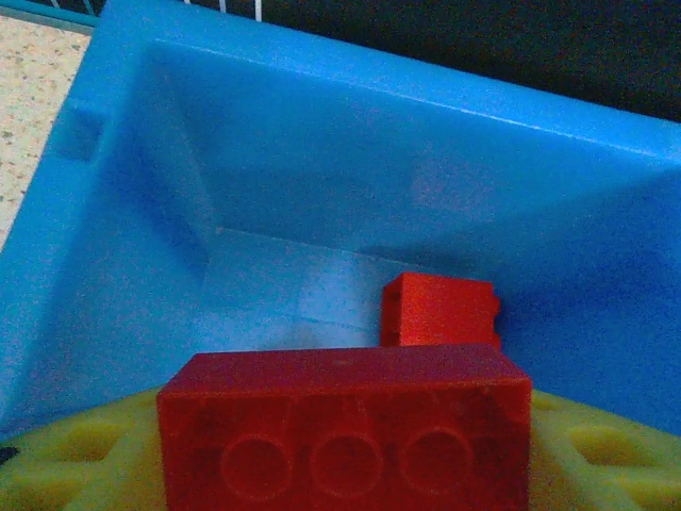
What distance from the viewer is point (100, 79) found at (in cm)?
8.8

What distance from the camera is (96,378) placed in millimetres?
98

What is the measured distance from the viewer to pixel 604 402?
0.111m

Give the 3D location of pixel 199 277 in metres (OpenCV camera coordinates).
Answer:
(-0.060, 0.009, 0.175)

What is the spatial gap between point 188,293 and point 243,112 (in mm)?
81

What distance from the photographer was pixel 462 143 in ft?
0.349

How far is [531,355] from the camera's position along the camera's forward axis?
0.484ft

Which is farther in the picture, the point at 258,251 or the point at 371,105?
the point at 258,251

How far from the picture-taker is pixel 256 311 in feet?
0.600

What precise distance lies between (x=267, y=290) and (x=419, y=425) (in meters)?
0.126

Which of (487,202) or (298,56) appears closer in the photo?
(298,56)

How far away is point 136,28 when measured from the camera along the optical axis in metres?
0.092

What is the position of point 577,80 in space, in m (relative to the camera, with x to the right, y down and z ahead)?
(0.133, -0.098, 0.230)

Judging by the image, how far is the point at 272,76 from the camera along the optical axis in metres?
0.098

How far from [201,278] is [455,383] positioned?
134 millimetres

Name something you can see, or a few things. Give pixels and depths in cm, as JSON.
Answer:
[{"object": "long red lego", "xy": [347, 425], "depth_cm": 6.7}]

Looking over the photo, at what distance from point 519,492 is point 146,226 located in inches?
4.12

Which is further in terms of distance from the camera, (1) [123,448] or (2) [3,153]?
(2) [3,153]
